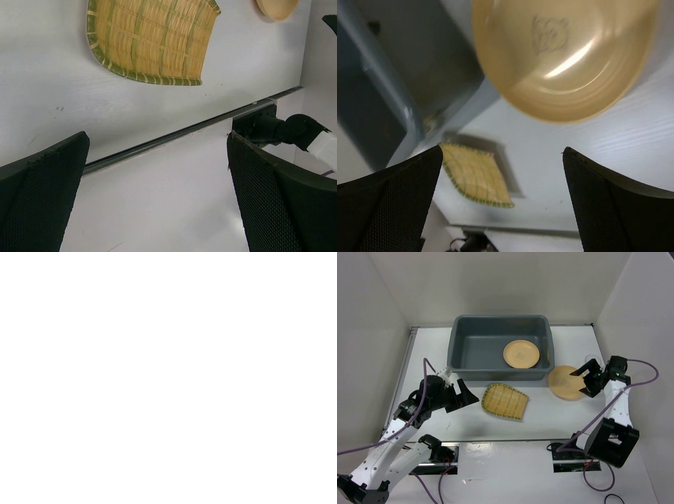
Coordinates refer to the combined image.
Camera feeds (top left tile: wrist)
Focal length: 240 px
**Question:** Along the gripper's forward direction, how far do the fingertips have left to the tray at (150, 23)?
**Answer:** Something like 8.5 inches.

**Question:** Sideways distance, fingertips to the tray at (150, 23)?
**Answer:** Roughly 0.6 inches left.

